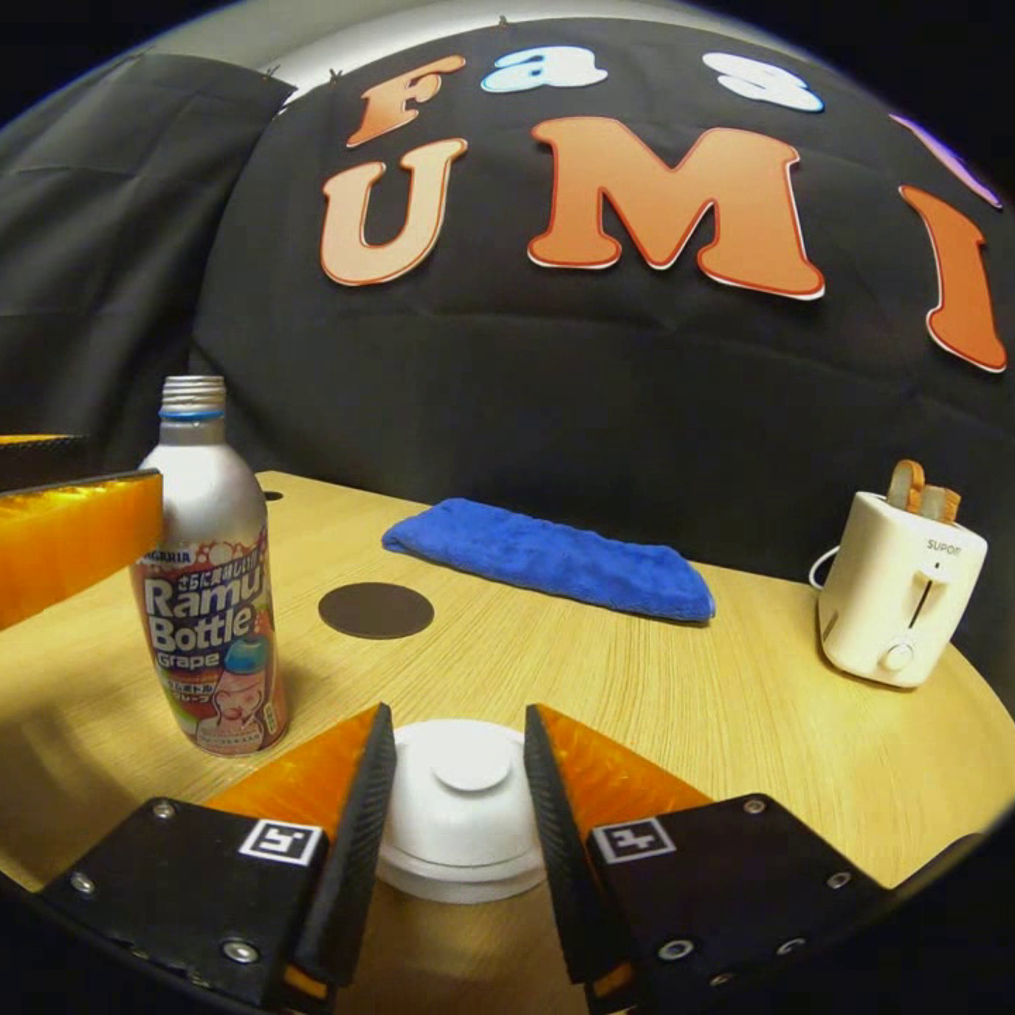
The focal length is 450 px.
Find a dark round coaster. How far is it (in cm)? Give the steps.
Pixel: (371, 608)
Endpoints: (319, 611), (433, 611)
Size in pixels = 433 - 319 = 114 px
Physical size ≈ 10.0 cm
Distance from the camera = focal length · physical size / size in pixels = 450 · 10.0 / 114 = 39.5 cm
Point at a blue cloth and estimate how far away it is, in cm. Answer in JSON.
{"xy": [540, 554], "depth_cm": 49.1}
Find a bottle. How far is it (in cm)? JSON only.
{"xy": [202, 589], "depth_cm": 15.9}
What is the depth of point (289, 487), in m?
0.733
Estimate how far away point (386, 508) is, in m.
0.671
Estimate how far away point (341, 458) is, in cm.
71.1
